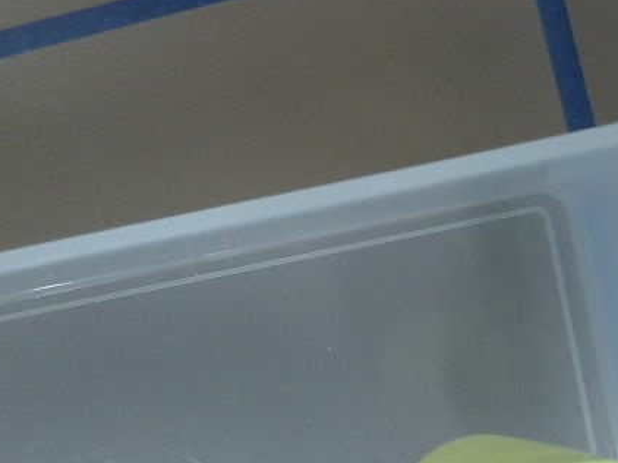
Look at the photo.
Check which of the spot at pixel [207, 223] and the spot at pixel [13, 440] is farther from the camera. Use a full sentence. Of the spot at pixel [207, 223] and the spot at pixel [13, 440], the more distant from the viewpoint is the spot at pixel [13, 440].
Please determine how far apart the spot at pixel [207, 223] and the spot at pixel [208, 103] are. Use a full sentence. As the crow flies, the spot at pixel [207, 223] to the spot at pixel [208, 103] is 11.3 cm.
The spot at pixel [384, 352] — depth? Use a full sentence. Seen from the camera, the spot at pixel [384, 352] lies at a depth of 24.3 cm.
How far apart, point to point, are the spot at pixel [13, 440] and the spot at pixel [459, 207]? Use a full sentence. The vector from the spot at pixel [13, 440] to the spot at pixel [459, 207] has a length of 18.1 cm.
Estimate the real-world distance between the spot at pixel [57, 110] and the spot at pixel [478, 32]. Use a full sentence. The vector from the spot at pixel [57, 110] to the spot at pixel [478, 32] has a length of 15.4 cm.
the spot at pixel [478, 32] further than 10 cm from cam yes
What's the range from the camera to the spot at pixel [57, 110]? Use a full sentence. Measured from the camera, the spot at pixel [57, 110] is 25.3 cm away.
